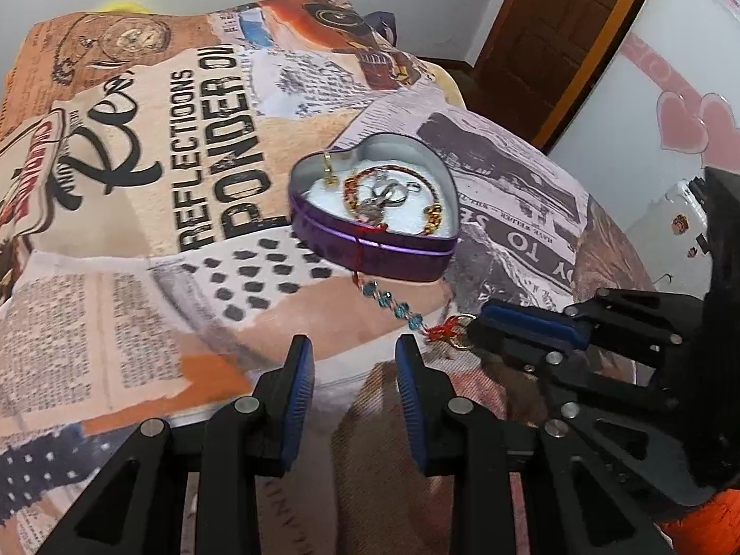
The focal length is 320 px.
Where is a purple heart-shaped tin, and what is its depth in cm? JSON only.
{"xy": [381, 251], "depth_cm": 16.4}
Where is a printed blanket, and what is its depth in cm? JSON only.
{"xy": [145, 241], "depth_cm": 16.4}
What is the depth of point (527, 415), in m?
0.139
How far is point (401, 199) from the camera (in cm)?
18.6
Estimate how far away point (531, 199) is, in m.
0.238
